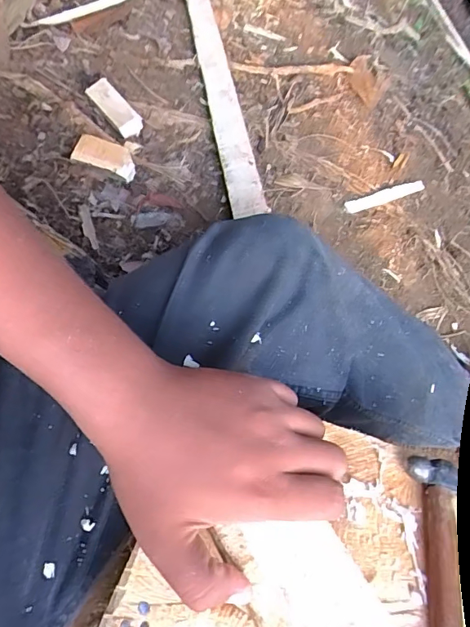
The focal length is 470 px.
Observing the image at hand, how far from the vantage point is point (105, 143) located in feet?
2.248

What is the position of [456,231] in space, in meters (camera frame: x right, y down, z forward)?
(0.416, -0.154, 0.887)

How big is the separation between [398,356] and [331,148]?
1.664 feet

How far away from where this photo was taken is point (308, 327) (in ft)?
1.371

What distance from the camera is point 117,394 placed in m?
0.242

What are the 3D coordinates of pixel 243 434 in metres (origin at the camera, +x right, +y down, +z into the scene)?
(0.005, 0.067, 0.260)

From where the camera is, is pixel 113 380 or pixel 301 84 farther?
pixel 301 84

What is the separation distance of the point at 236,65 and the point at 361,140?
0.949 feet

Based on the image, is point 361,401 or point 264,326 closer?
point 264,326

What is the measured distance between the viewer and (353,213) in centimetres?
79.5

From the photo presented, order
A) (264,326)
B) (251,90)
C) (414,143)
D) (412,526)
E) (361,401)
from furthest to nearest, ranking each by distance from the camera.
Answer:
1. (414,143)
2. (251,90)
3. (361,401)
4. (264,326)
5. (412,526)

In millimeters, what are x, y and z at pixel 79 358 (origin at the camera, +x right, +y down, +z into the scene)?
(-80, 23, 241)

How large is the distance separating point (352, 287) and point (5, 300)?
1.072 feet

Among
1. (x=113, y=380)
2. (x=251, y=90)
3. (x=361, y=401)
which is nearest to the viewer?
(x=113, y=380)

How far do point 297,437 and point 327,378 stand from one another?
15.5 centimetres

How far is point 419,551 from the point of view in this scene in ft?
1.064

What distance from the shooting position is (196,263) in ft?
1.297

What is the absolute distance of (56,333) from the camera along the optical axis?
0.795ft

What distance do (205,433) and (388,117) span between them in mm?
958

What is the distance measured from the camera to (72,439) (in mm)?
322

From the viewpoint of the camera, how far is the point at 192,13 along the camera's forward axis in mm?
1045

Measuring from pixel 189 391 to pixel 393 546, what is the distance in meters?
0.188
